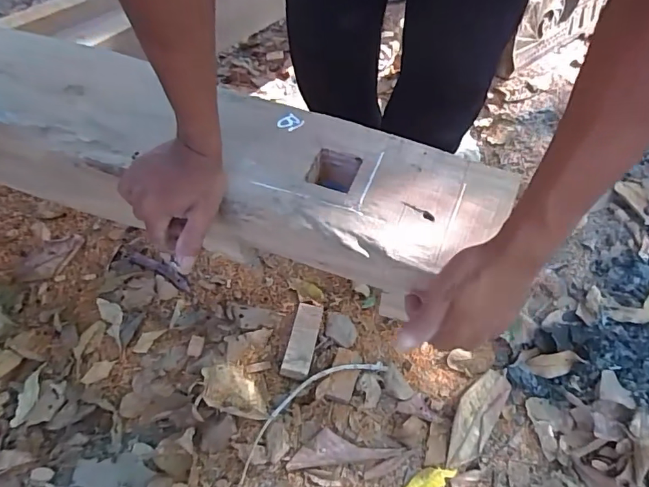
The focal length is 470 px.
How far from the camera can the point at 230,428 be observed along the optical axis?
0.867m

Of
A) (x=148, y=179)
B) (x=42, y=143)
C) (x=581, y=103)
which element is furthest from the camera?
(x=42, y=143)

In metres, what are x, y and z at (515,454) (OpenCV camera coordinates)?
(0.340, 0.377, 0.812)

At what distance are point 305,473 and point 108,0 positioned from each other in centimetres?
91.1

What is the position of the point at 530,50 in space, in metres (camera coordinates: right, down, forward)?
(0.523, -0.487, 1.182)

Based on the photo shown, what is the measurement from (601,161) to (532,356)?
0.660m

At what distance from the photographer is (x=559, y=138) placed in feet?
1.118

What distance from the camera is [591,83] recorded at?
31.7 cm

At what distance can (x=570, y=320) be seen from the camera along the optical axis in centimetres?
90.3

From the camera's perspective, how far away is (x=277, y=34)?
1.361 m

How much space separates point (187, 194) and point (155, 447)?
606 millimetres

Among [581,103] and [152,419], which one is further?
[152,419]

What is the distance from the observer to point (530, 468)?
2.614 feet

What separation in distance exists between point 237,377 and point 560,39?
1.153 meters

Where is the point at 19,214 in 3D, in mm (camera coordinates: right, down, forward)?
(-683, -62, 1103)

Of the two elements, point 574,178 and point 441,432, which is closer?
point 574,178

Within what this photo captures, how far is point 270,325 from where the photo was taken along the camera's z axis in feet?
3.133

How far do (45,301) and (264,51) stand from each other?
84.1cm

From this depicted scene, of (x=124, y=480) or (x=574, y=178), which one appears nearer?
(x=574, y=178)

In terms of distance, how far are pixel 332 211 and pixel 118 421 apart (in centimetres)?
64.3

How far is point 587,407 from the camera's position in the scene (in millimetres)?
817

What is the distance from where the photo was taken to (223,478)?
0.827 m

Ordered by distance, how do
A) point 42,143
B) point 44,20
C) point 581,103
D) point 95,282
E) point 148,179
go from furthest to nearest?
point 95,282 > point 44,20 > point 42,143 > point 148,179 > point 581,103
